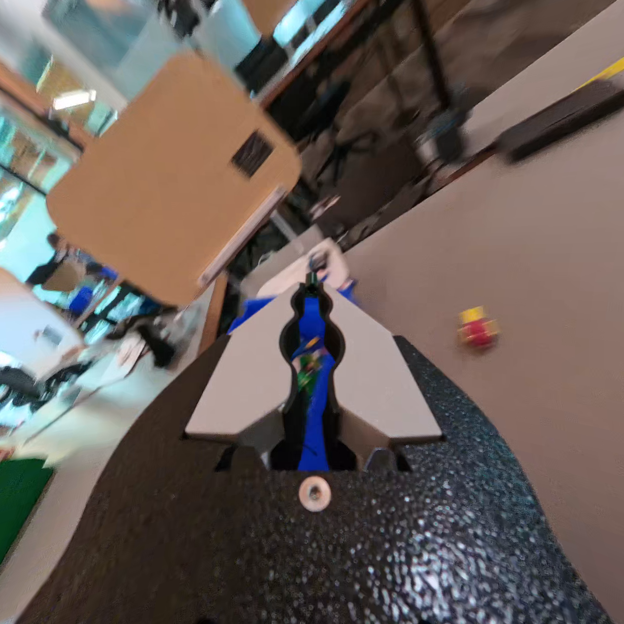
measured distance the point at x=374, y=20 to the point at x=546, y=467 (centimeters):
174
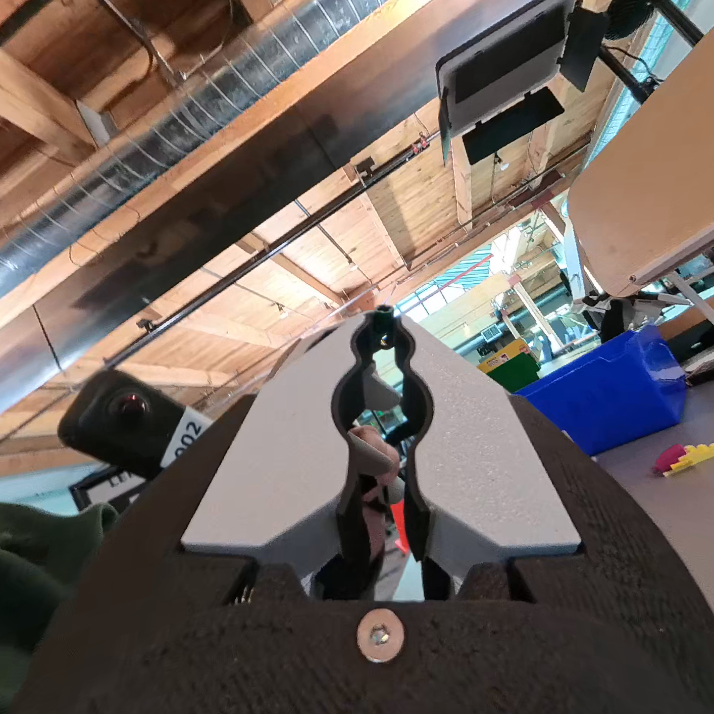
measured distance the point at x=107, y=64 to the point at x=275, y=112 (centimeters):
96
